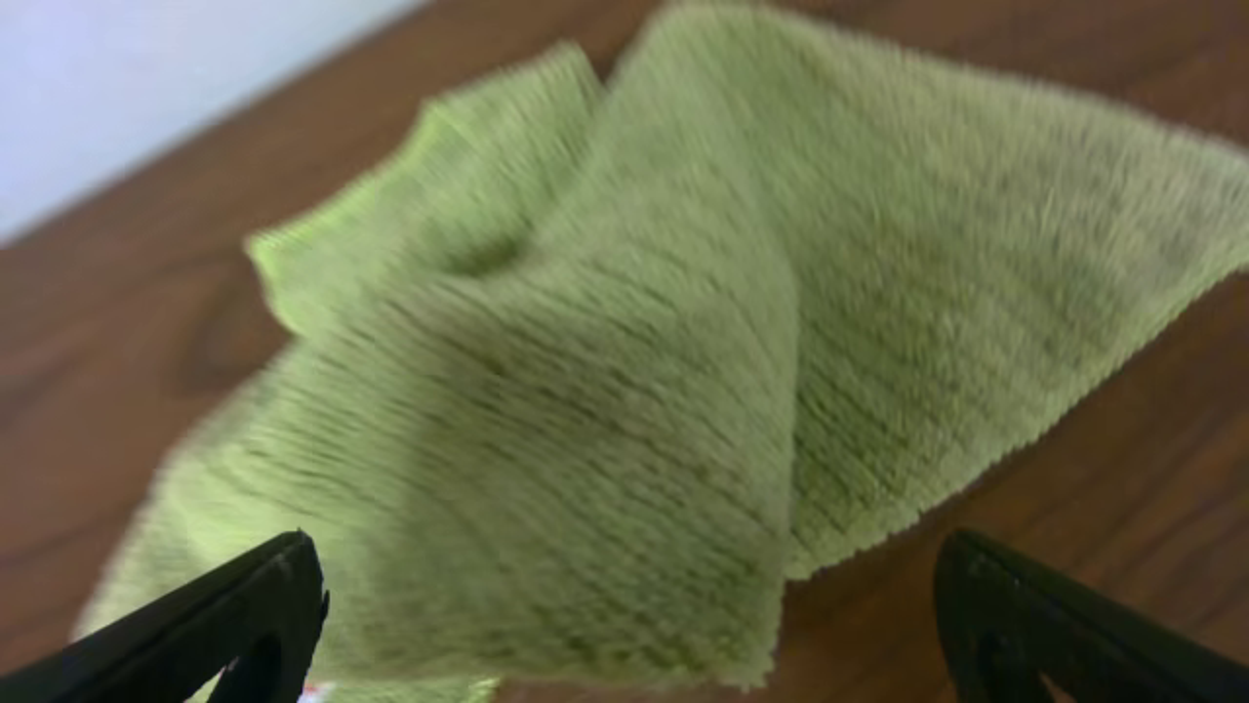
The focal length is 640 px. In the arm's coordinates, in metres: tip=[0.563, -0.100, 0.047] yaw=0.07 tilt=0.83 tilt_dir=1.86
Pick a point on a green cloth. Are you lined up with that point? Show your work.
Green cloth: at (709, 293)
Where the gripper would land, going straight down: (628, 582)
Gap right in the picture ≈ 0.014 m
Gap up in the picture ≈ 0.049 m
Picture right, in the arm's axes = (cos(yaw), sin(yaw)) = (cos(0.07), sin(0.07)) = (0.998, 0.070)
Picture up, in the arm's axes = (-sin(yaw), cos(yaw)) = (-0.070, 0.998)
Move = gap right × picture right + gap up × picture up = 0.014 × (0.998, 0.070) + 0.049 × (-0.070, 0.998) = (0.011, 0.050) m
Target = tip + move = (0.563, -0.100) + (0.011, 0.050) = (0.574, -0.050) m
Length of the move = √(0.011² + 0.050²) = 0.051 m
Lined up (within 0.02 m)? 0.051 ≥ 0.02, so no
